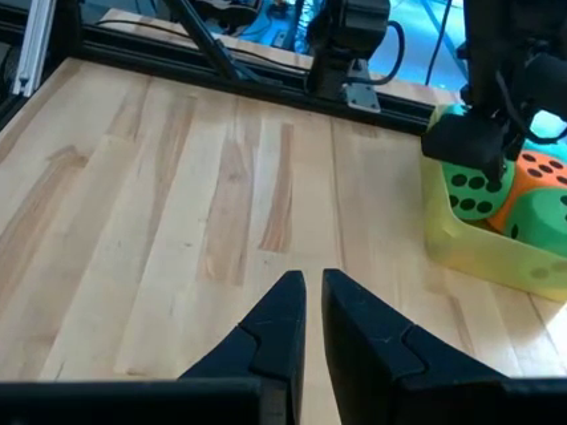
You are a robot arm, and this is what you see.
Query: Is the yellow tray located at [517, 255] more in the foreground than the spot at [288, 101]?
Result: yes
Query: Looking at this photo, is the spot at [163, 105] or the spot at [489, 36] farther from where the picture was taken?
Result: the spot at [163, 105]
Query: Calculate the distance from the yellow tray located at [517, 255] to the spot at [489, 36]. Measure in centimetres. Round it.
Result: 22 cm
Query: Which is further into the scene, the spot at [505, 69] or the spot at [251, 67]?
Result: the spot at [251, 67]
